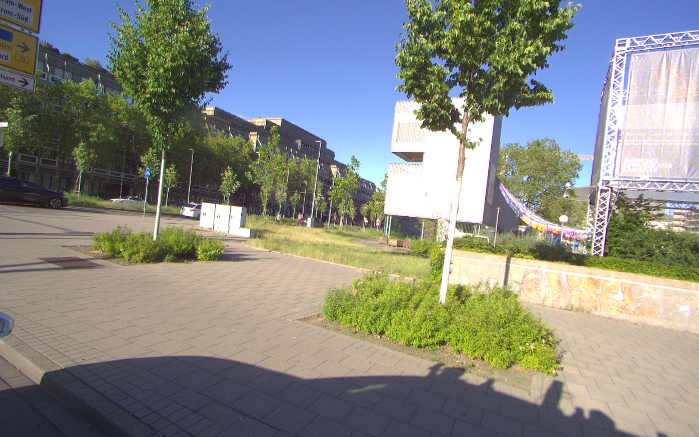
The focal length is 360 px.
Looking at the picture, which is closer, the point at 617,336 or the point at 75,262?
the point at 617,336

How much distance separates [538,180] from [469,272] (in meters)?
66.8

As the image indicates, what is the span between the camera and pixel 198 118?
8979 mm

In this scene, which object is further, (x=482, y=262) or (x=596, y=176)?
(x=596, y=176)

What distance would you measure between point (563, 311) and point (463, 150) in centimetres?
453

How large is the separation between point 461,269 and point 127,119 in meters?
58.4

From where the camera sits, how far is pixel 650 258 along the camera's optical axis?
493 inches

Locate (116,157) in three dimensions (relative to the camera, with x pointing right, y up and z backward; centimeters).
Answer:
(-3586, 1045, -5500)

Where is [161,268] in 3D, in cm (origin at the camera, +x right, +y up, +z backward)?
(-379, -77, -719)

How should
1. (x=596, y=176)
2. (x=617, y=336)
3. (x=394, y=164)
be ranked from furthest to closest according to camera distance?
(x=394, y=164) → (x=596, y=176) → (x=617, y=336)

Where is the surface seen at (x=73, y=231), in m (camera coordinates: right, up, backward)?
(-9.35, -0.10, -12.11)

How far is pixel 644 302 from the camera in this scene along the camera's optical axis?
279 inches

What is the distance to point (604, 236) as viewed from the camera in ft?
47.1

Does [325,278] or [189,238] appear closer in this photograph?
[325,278]

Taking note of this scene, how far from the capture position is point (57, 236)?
10373 mm

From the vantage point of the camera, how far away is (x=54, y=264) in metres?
6.48

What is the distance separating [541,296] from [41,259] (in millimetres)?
10317

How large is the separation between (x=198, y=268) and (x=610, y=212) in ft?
50.1

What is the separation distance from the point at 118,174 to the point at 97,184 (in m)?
4.44

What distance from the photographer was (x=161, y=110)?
853cm

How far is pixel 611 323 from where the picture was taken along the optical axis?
22.7ft

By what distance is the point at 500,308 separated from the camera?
16.4 feet

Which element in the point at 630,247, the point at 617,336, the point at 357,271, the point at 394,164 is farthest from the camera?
the point at 394,164
